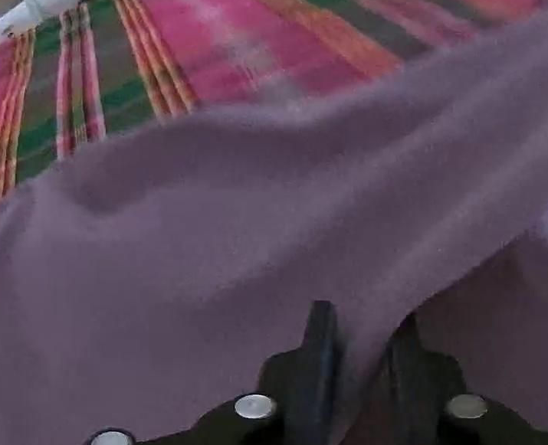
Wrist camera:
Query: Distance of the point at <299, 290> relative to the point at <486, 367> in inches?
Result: 2.6
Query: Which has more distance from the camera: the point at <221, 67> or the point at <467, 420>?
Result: point at <221, 67>
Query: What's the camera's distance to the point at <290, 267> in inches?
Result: 6.1
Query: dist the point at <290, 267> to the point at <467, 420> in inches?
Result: 3.6
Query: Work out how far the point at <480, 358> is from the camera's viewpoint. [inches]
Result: 5.4
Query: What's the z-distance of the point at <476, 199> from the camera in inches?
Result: 5.4
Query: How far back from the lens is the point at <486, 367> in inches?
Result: 5.3
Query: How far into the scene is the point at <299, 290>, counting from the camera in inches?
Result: 5.9
